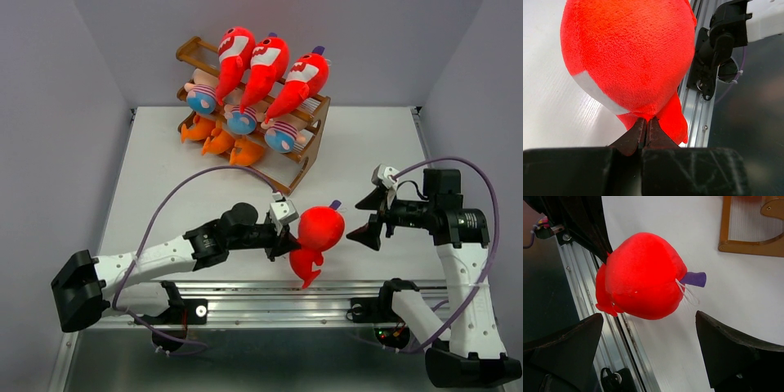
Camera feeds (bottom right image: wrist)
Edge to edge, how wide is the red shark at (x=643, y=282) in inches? 4.2
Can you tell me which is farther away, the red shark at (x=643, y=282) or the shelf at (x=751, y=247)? shelf
